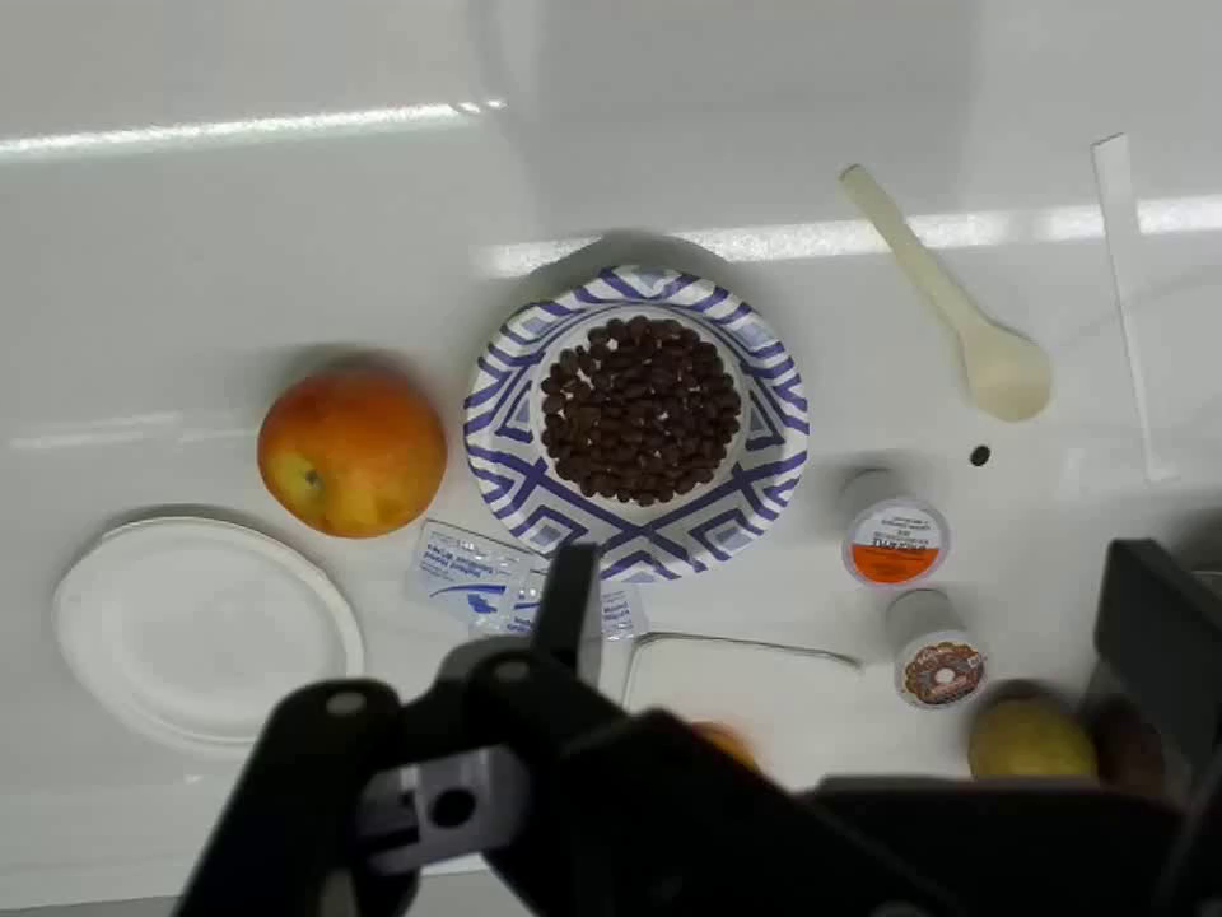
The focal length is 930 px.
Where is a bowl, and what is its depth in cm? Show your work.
Location: (772, 409)
Endpoints: (482, 500), (790, 357)
Apparent size = √((790 − 482)² + (500 − 357)²) = 340 px
Real size ≈ 15.2 cm
Depth = focal length × real size / apparent size = 930 × 15.2 / 340 = 41.6 cm
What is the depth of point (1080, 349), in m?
0.442
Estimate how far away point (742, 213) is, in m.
0.406
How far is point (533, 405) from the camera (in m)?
0.438
